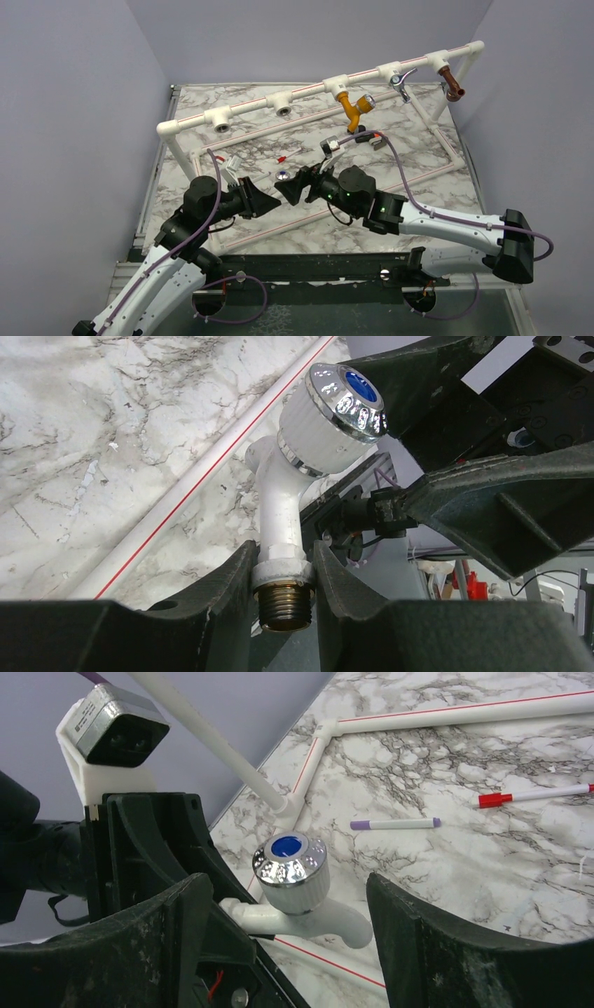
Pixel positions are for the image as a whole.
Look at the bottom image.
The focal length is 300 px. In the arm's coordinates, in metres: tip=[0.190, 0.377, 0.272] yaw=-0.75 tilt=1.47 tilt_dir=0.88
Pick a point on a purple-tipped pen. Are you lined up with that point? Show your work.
Purple-tipped pen: pixel (396, 823)
Where the gripper would land if lowered straight down: (288, 880)
Gap right in the picture ≈ 0.018 m
Gap up in the picture ≈ 0.180 m
Picture right, in the arm's axes = (cos(yaw), sin(yaw)) = (cos(-0.75), sin(-0.75)) = (0.732, -0.682)
Picture up, in the arm's axes = (-sin(yaw), cos(yaw)) = (0.682, 0.732)
Move = gap right * picture right + gap up * picture up = 0.018 * (0.732, -0.682) + 0.180 * (0.682, 0.732) = (0.136, 0.119) m
New position = tip + move = (0.190, 0.377) + (0.136, 0.119) = (0.326, 0.496) m
Length of the move = sqrt(0.136^2 + 0.119^2) = 0.181 m
Lined up (within 0.02 m)? 0.181 >= 0.02, so no
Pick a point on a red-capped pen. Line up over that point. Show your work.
Red-capped pen: pixel (532, 796)
Where the gripper would land if lowered straight down: (288, 880)
Gap right in the picture ≈ 0.170 m
Gap up in the picture ≈ 0.164 m
Picture right, in the arm's axes = (cos(yaw), sin(yaw)) = (cos(-0.75), sin(-0.75)) = (0.732, -0.682)
Picture up, in the arm's axes = (-sin(yaw), cos(yaw)) = (0.682, 0.732)
Move = gap right * picture right + gap up * picture up = 0.170 * (0.732, -0.682) + 0.164 * (0.682, 0.732) = (0.236, 0.004) m
New position = tip + move = (0.190, 0.377) + (0.236, 0.004) = (0.426, 0.381) m
Length of the move = sqrt(0.236^2 + 0.004^2) = 0.236 m
Already lined up (within 0.02 m)? 0.236 >= 0.02, so no
